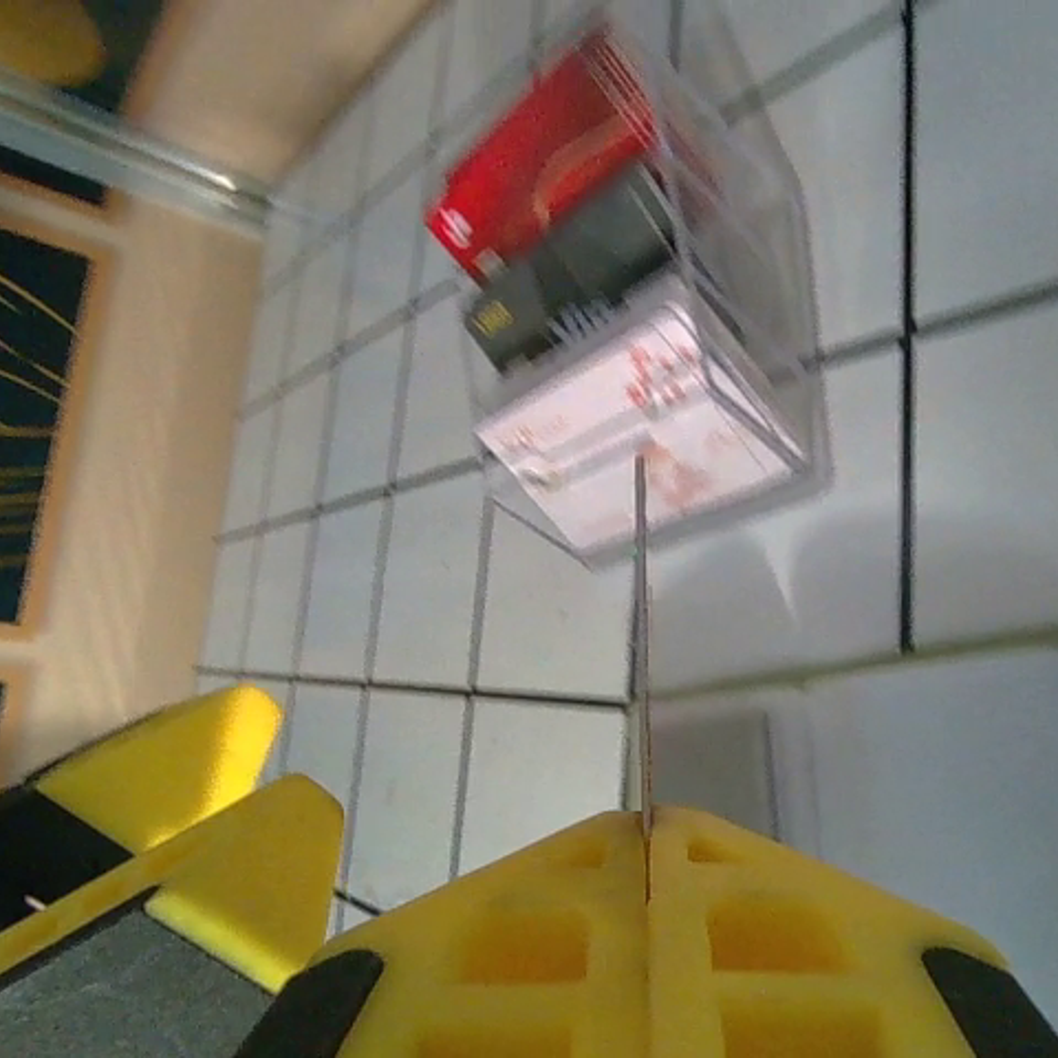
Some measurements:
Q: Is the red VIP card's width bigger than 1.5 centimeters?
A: Yes
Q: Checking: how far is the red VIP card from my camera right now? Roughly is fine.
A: Estimated at 24 centimeters.
